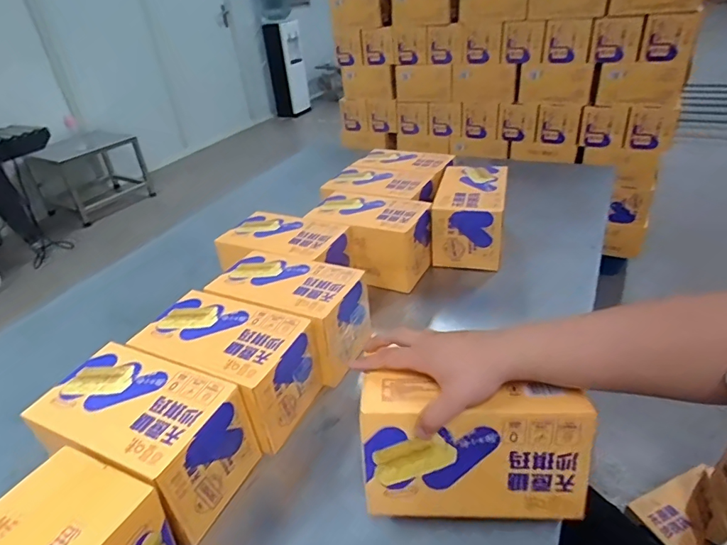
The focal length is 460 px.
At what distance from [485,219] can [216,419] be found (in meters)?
0.586

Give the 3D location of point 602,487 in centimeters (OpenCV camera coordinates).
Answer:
(57.9, 52.2, 114.5)

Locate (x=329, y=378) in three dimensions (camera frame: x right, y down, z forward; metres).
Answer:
(-0.051, 0.158, 0.688)

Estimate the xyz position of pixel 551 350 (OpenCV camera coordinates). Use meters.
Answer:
(0.174, 0.072, 0.433)

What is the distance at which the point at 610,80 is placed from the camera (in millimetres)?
1389

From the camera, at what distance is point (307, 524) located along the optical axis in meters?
0.544

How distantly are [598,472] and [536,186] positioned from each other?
2.363ft

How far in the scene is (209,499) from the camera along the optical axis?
1.712 ft

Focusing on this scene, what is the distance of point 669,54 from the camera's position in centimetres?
122.9

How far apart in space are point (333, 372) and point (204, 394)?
0.208 meters

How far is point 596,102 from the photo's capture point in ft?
4.777

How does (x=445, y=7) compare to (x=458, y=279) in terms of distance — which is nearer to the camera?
(x=458, y=279)

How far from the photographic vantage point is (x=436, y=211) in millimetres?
883

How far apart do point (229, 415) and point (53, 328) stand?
0.508 meters

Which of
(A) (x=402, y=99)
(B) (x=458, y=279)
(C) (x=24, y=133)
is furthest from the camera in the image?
(C) (x=24, y=133)

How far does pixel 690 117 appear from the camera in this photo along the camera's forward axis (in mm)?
2366

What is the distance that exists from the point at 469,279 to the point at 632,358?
518mm

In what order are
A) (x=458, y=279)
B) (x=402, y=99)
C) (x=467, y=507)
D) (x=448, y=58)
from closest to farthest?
(x=467, y=507) < (x=458, y=279) < (x=448, y=58) < (x=402, y=99)

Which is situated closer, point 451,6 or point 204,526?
point 204,526

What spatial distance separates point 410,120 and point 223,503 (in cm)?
162.4

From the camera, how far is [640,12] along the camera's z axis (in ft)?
3.906

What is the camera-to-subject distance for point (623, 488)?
1.137 meters

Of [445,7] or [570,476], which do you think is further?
[445,7]
